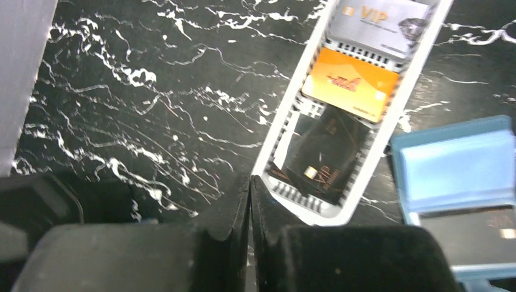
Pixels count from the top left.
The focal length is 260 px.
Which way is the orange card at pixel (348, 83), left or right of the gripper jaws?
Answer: Right.
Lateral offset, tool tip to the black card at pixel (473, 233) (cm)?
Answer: Right: 22.0 centimetres.
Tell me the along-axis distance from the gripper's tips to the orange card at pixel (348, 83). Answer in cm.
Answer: 14.9 centimetres.
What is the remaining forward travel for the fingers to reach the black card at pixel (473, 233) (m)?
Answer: 0.017 metres.
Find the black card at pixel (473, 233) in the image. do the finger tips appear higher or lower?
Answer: Higher.
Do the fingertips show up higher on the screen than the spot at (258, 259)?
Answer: Yes.
